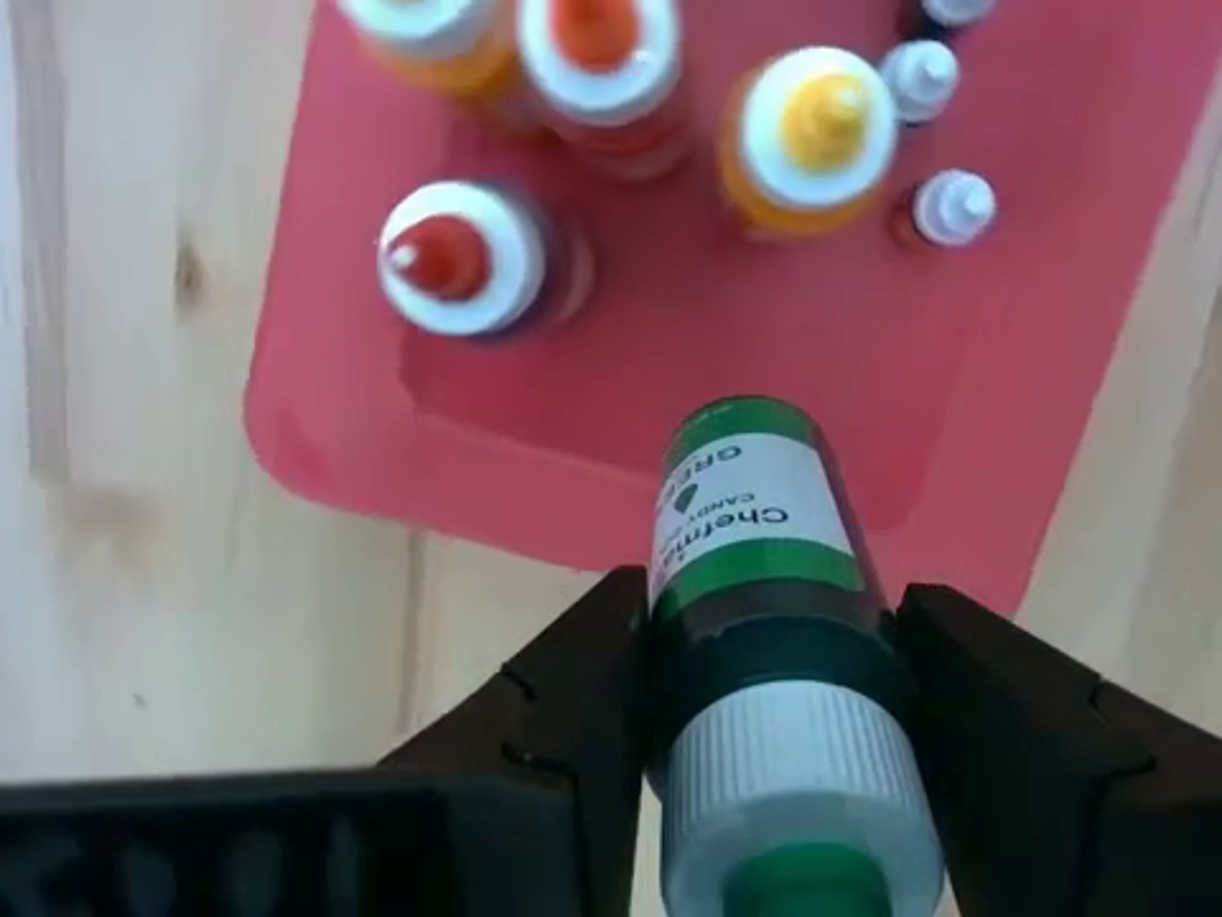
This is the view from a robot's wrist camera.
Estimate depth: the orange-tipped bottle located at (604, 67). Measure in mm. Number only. 144
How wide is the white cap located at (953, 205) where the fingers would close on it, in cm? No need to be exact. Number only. 2
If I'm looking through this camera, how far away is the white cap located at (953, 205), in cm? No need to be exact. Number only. 21
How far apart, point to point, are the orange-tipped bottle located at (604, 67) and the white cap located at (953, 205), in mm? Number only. 102
